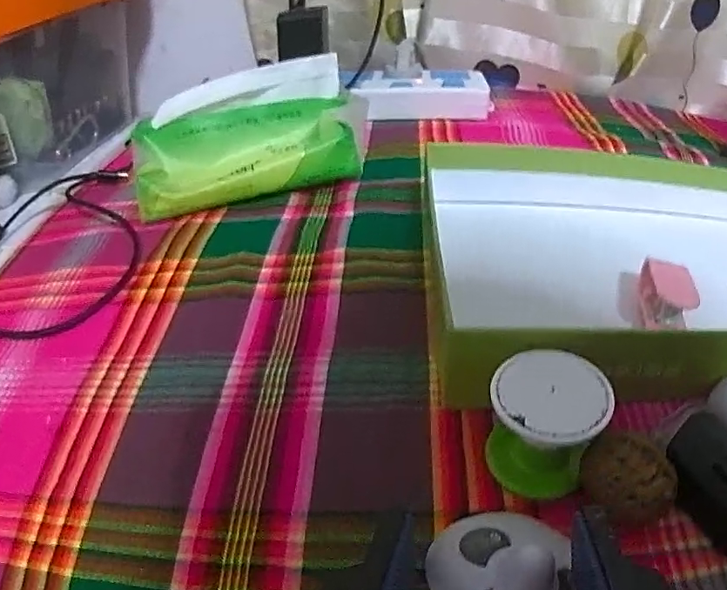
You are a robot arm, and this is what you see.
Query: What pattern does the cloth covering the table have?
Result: It has a bright plaid pattern with pink, green, orange and dark stripes crossing each other.
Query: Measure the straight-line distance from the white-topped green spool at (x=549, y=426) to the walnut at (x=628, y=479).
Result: 27 millimetres
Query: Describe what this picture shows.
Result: A tabletop holds a green pack of tissues, an open green box with a small pink object inside, a white-topped green spool-shaped object, a round brown object and a white power strip at the back.
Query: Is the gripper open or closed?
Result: It is open.
